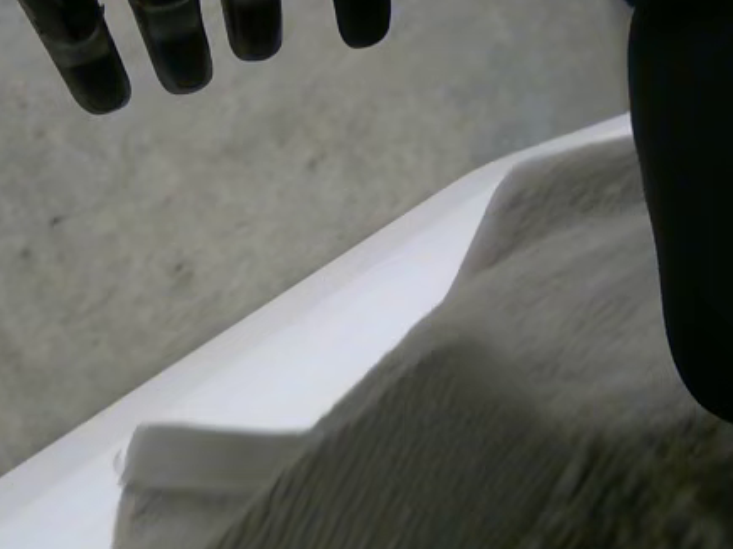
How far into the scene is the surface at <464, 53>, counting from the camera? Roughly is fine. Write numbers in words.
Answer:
ninety-three centimetres
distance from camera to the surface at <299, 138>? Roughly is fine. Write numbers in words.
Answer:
seventy-five centimetres
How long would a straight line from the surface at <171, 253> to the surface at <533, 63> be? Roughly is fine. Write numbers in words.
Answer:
sixty-five centimetres
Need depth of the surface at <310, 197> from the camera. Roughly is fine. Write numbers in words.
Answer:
seventy-five centimetres
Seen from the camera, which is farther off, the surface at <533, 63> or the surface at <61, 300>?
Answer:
the surface at <533, 63>
